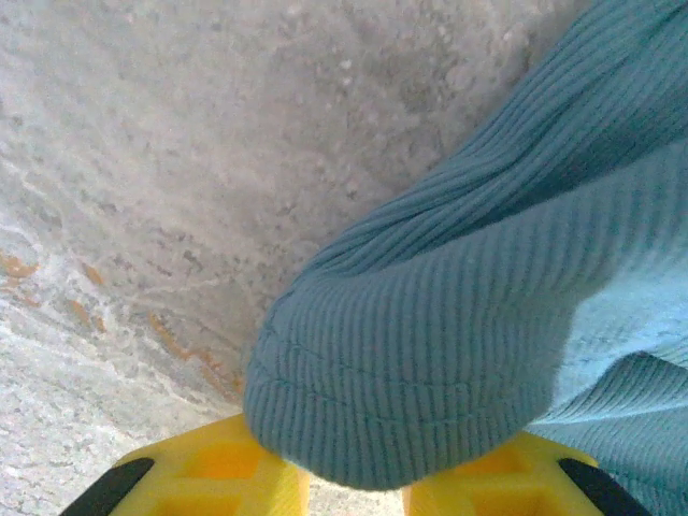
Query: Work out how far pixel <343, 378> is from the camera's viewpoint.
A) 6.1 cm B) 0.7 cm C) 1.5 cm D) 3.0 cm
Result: A
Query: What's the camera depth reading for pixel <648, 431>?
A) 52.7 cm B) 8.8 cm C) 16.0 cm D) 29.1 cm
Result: B
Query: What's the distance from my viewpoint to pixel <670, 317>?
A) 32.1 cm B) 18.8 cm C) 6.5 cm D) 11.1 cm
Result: C
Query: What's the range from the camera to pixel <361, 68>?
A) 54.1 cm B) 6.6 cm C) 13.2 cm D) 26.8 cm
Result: B
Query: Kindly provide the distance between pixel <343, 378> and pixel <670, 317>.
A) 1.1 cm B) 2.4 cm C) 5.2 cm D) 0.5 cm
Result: C
